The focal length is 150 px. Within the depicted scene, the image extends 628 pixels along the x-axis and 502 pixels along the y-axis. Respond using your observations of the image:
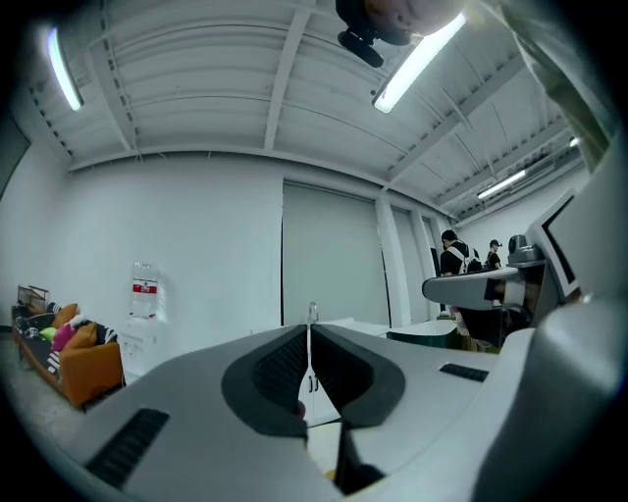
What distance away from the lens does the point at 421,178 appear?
6.960 feet

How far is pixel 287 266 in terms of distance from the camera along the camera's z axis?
1505 mm

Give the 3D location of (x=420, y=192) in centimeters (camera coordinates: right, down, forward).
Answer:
(217.6, -121.9, 246.4)

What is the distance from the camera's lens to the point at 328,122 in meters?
1.30

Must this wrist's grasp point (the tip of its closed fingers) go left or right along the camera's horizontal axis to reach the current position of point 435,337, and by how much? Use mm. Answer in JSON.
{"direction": "right", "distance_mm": 1066}

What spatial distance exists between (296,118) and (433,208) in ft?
11.54

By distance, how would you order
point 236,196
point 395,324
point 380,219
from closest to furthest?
1. point 236,196
2. point 395,324
3. point 380,219

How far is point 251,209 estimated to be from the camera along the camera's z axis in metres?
1.42

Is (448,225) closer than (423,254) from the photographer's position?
No

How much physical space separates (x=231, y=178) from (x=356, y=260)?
177.8 cm

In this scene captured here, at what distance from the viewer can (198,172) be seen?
127.7 centimetres

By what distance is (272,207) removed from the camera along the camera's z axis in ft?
4.95

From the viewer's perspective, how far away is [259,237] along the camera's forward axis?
1.38 metres

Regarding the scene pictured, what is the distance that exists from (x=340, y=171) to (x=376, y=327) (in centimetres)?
189.6

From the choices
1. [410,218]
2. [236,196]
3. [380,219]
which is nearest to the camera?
[236,196]

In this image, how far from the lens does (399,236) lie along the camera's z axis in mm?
2342

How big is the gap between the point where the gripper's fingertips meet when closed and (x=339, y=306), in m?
1.60

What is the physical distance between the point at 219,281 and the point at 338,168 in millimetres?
1901

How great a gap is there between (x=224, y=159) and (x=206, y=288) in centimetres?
146.7

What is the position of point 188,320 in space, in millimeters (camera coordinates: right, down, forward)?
(-1020, 557, 949)

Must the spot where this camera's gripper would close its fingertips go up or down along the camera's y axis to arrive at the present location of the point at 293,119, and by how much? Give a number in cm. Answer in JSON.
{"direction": "up", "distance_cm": 148.1}

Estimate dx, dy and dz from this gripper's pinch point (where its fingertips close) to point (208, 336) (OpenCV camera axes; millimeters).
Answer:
(-862, 639, 863)

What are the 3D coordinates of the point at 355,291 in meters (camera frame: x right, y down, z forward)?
(0.524, 0.469, 1.715)

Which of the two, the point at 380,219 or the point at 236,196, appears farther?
the point at 380,219

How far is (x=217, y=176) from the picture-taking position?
134.9cm

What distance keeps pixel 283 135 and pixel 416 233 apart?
279.9 centimetres

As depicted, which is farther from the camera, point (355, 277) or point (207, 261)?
point (355, 277)
